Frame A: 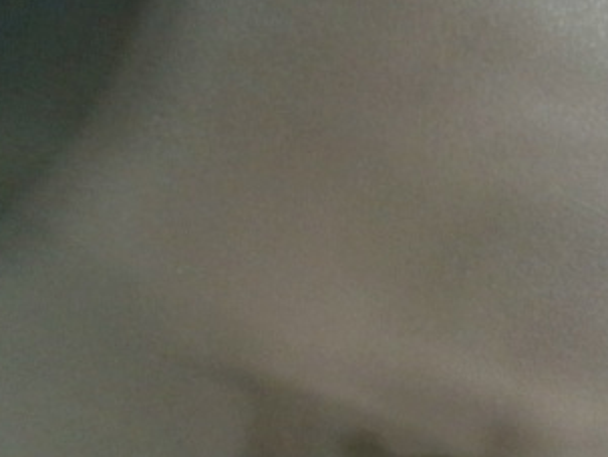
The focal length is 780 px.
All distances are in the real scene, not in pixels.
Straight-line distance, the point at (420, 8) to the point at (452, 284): 4.7 centimeters.
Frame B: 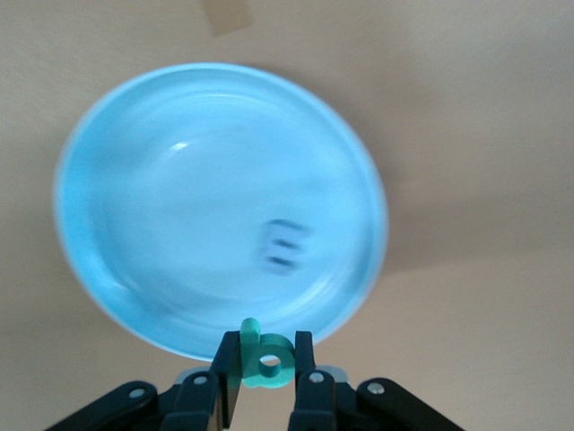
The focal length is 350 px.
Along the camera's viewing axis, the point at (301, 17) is 18.8 centimeters out.
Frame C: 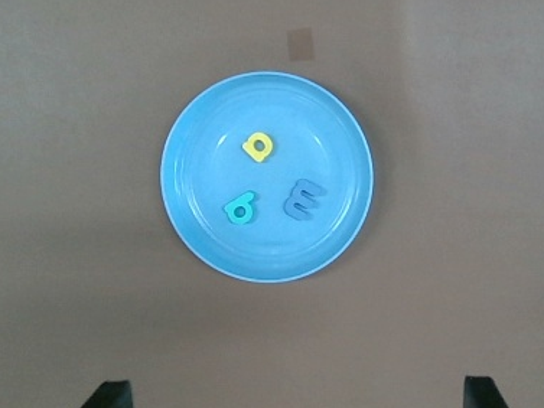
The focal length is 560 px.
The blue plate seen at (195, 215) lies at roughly 55.2 centimeters from the camera.
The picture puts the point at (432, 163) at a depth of 52.7 centimeters.
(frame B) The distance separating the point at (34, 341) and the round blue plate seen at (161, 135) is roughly 20.8 centimeters.
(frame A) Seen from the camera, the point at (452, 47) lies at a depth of 12.3 centimeters.
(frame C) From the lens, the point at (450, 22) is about 50.7 centimeters away.
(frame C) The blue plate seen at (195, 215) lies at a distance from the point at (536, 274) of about 33.8 centimeters.
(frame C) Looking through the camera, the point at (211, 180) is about 54.9 centimeters away.
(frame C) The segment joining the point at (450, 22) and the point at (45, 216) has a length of 43.9 centimeters.
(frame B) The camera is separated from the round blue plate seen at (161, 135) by 20.7 centimeters.
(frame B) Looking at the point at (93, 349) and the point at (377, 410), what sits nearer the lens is the point at (377, 410).
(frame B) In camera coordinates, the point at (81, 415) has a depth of 9.9 centimeters.
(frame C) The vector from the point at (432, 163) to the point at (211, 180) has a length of 21.4 centimeters.
